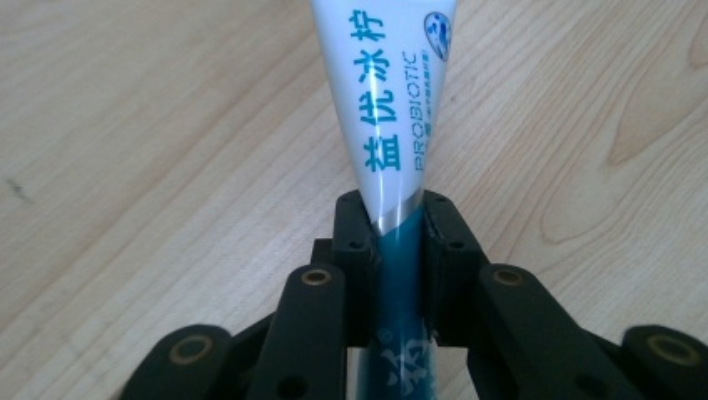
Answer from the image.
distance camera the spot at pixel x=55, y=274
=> About 0.149 meters from the camera.
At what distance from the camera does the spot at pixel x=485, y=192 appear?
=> Its depth is about 0.147 meters.
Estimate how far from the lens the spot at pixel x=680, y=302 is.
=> Roughly 0.138 meters.
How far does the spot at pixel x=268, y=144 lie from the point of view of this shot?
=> Approximately 0.154 meters.
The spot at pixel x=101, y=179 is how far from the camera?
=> I'd estimate 0.154 meters.
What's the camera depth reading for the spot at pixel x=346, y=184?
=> That's 0.150 meters.
